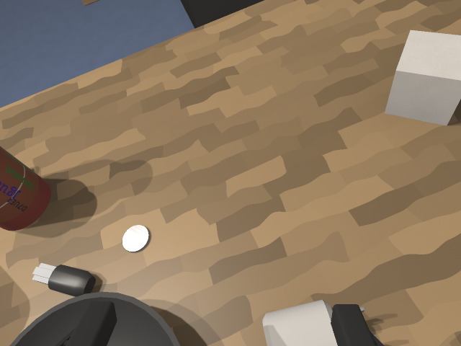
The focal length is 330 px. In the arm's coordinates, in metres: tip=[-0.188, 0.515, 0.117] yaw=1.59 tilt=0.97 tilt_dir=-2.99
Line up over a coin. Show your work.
Coin: pixel (135, 238)
Spot straight below the gripper: (253, 336)
Gap right in the image ≈ -0.082 m
Gap up in the image ≈ 0.062 m
Image right, in the arm's axes = (cos(yaw), sin(yaw)) = (cos(1.59), sin(1.59)) = (-0.019, 1.000)
Image up, in the arm's axes = (-sin(yaw), cos(yaw)) = (-1.000, -0.019)
Move = gap right × image right + gap up × image up = -0.082 × (-0.019, 1.000) + 0.062 × (-1.000, -0.019) = (-0.060, -0.083) m
New position = tip + move = (-0.188, 0.515) + (-0.060, -0.083) = (-0.248, 0.432) m
Distance to move = √((-0.060)² + (-0.083)²) = 0.102 m
Lined up already (within 0.02 m)? 0.102 ≥ 0.02, so no
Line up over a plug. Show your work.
Plug: pixel (300, 326)
Spot straight below the gripper: (253, 336)
Gap right in the image ≈ 0.027 m
Gap up in the image ≈ 0.001 m
Image right, in the arm's axes = (cos(yaw), sin(yaw)) = (cos(1.59), sin(1.59)) = (-0.019, 1.000)
Image up, in the arm's axes = (-sin(yaw), cos(yaw)) = (-1.000, -0.019)
Move = gap right × image right + gap up × image up = 0.027 × (-0.019, 1.000) + 0.001 × (-1.000, -0.019) = (-0.002, 0.027) m
New position = tip + move = (-0.188, 0.515) + (-0.002, 0.027) = (-0.190, 0.542) m
Distance to move = √((-0.002)² + 0.027²) = 0.027 m
Lined up already (within 0.02 m)? 0.027 ≥ 0.02, so no
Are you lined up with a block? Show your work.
Block: pixel (427, 78)
Spot straight below the gripper: (253, 336)
Gap right in the image ≈ 0.119 m
Gap up in the image ≈ 0.142 m
Image right, in the arm's axes = (cos(yaw), sin(yaw)) = (cos(1.59), sin(1.59)) = (-0.019, 1.000)
Image up, in the arm's axes = (-sin(yaw), cos(yaw)) = (-1.000, -0.019)
Move = gap right × image right + gap up × image up = 0.119 × (-0.019, 1.000) + 0.142 × (-1.000, -0.019) = (-0.144, 0.116) m
New position = tip + move = (-0.188, 0.515) + (-0.144, 0.116) = (-0.332, 0.631) m
Distance to move = √((-0.144)² + 0.116²) = 0.185 m
Lined up (within 0.02 m)? 0.185 ≥ 0.02, so no
